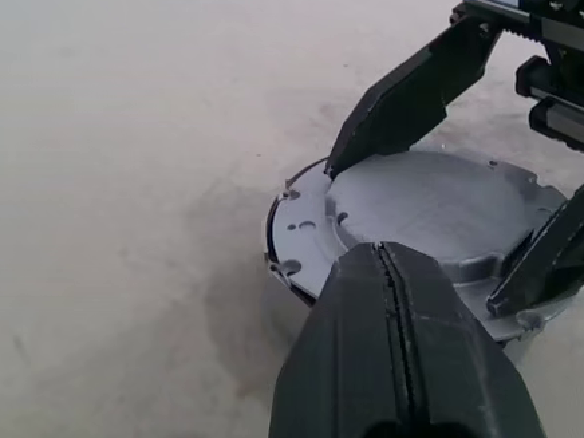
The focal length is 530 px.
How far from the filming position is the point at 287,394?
66mm

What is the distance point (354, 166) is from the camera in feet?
0.59

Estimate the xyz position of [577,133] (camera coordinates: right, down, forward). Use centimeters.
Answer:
(9.2, -2.8, 16.2)

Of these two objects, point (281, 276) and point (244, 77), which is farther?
point (244, 77)

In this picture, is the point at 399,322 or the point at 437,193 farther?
the point at 437,193

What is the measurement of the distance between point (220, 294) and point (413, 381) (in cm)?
13.2

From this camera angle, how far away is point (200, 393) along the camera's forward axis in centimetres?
15.8

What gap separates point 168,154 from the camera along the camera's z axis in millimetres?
249

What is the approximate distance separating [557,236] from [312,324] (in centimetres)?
7.9

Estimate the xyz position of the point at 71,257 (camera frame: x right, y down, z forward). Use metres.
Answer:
(-0.081, 0.014, 0.200)

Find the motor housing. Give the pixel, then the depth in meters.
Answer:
[291,243], 0.161 meters

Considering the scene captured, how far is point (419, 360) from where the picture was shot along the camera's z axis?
62mm

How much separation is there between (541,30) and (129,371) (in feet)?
0.53

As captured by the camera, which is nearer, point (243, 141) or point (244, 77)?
point (243, 141)

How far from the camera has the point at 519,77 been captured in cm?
17.6

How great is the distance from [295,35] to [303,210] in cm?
22.0

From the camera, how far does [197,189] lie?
0.23 meters

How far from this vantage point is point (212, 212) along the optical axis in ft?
0.72
